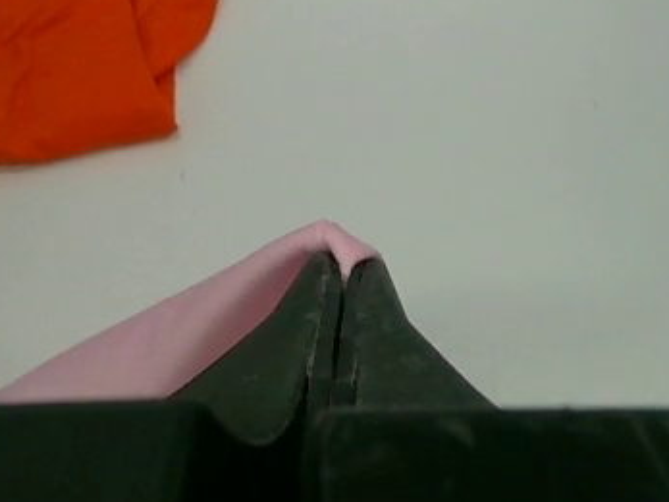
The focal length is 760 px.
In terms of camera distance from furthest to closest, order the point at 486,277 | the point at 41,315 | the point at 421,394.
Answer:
1. the point at 486,277
2. the point at 41,315
3. the point at 421,394

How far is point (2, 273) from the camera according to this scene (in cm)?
54.0

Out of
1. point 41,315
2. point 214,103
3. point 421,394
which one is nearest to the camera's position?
point 421,394

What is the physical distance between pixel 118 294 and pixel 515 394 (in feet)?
0.937

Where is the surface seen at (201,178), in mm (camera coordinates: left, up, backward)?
(102, 57, -588)

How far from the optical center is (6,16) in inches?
23.99

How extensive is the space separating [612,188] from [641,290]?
0.094 metres

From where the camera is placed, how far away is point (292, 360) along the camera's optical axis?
0.093 metres

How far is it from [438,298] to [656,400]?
0.561 ft

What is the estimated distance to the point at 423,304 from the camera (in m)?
0.555

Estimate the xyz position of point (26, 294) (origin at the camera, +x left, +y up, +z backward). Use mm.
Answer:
(211, -29, -534)

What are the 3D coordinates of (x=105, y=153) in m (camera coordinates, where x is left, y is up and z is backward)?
(0.177, 0.076, -0.590)

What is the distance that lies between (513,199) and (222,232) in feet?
0.762

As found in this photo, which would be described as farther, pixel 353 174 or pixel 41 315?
pixel 353 174

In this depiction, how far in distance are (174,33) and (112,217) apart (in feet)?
0.570

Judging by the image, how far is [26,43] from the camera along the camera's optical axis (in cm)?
60.1

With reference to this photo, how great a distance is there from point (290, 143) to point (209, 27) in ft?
0.459

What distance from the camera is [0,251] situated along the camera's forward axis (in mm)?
547

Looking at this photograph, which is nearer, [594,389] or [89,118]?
[594,389]

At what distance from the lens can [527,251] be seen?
1.910 feet

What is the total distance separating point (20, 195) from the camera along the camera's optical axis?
0.569 metres

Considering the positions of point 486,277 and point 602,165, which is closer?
point 486,277

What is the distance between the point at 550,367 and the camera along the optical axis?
0.540 m
